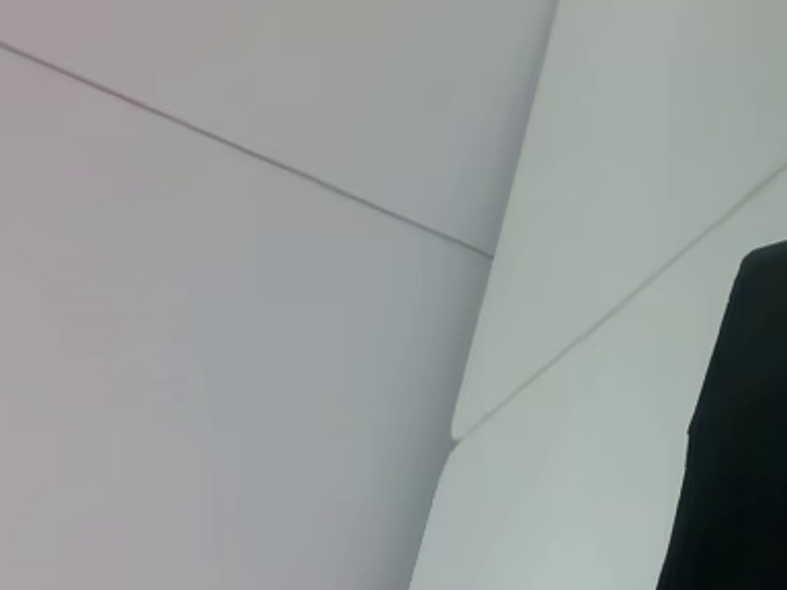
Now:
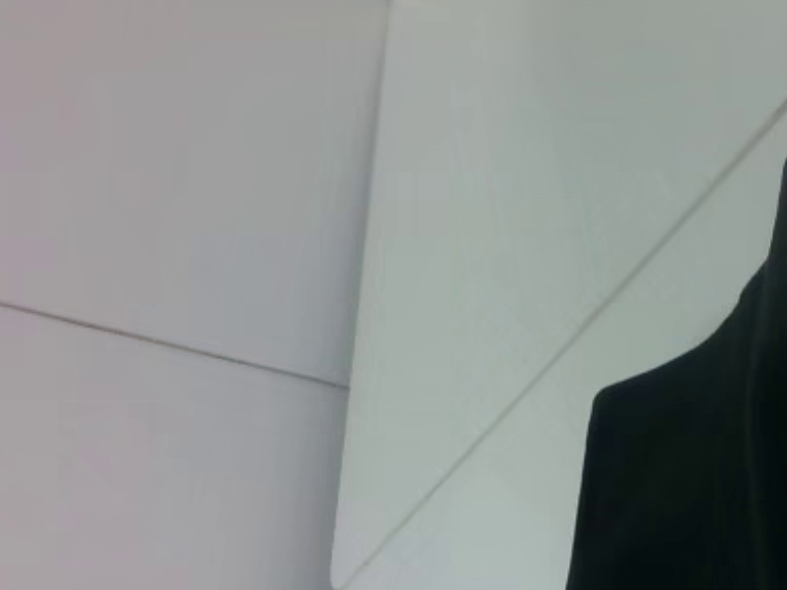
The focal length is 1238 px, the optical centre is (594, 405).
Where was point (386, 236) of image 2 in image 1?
[548, 116]
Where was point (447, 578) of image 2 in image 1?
[564, 432]
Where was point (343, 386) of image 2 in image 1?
[488, 254]
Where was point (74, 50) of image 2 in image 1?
out of view
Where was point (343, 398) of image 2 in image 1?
[486, 266]
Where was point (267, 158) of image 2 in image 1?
[447, 27]
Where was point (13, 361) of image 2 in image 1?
[194, 182]
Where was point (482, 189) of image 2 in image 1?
[651, 76]
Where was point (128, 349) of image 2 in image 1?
[297, 187]
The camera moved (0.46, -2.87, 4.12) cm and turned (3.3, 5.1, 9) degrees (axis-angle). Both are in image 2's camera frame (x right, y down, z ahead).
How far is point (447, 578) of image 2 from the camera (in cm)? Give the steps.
Same point in image 1: (564, 432)
Lens distortion: small
Without the rotation = (564, 432) rotated by (-3.3, -5.1, -9) degrees = (464, 517)
Disparity in y = 517 - 578 = -61 px
Pixels from centre = 517 - 405 = 112 px
Depth = (focal length * move down - pixels from centre * move ahead) / disparity = (1238 * (-2.87) - 112 * 4.12) / (-61) = (-3553.06 - 461.44) / (-61) = -4014.5 / (-61) = 65.8 cm
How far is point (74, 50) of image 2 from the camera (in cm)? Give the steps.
Same point in image 1: out of view, so can't triangulate
Depth by eye ~ 97.9 cm
